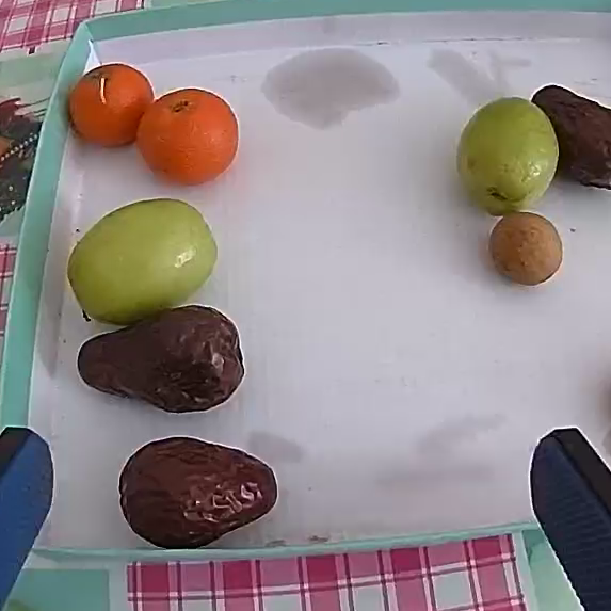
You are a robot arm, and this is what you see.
Suppose a fan blew on the dark brown wrinkled fruit seen at (186, 494) from the side that faces the centre of the picture. Which way would it get pushed, right or left? Answer: left
With x growing to the right, is centre_x minus the green fruit seen at (150, 253)'s x greater than zero? Answer: yes
Which image half, right or left, should the arm drop a lid in so it shares a side with the dark brown wrinkled fruit seen at (186, 494)? Answer: left
